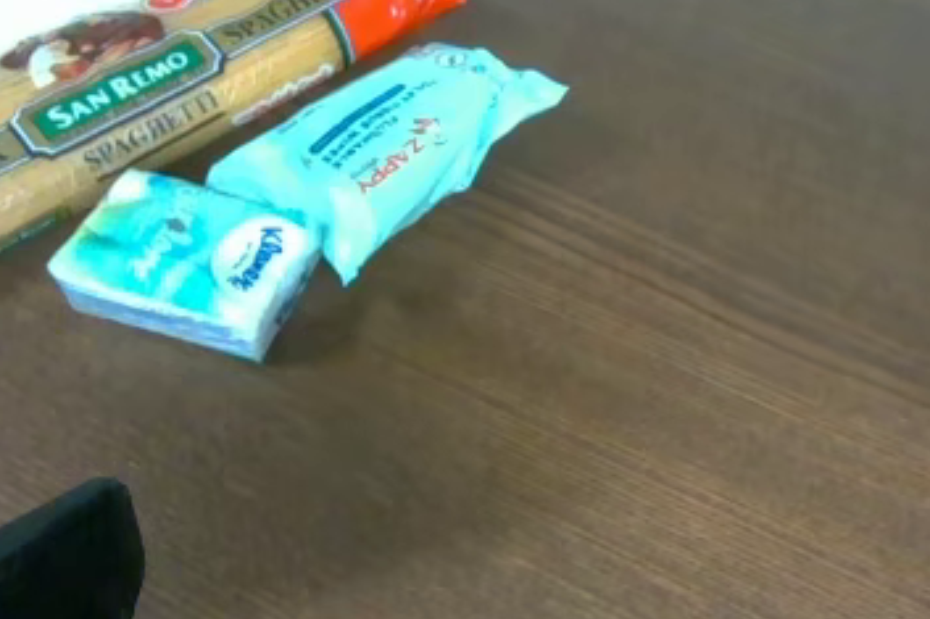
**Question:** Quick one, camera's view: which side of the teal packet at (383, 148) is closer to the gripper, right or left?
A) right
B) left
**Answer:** A

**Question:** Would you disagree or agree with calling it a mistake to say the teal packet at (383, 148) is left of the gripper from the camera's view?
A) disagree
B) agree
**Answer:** A

